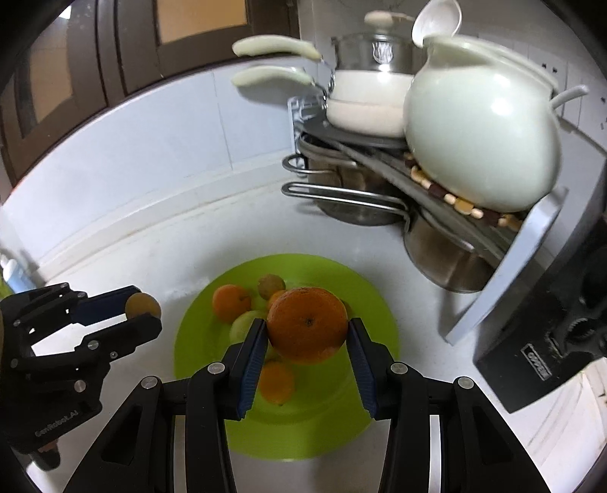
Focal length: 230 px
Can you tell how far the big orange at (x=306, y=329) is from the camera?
10.4 centimetres
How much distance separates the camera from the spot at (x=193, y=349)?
20.5 centimetres
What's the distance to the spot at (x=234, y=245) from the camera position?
33.1 centimetres
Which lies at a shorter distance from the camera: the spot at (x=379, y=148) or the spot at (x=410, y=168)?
the spot at (x=410, y=168)
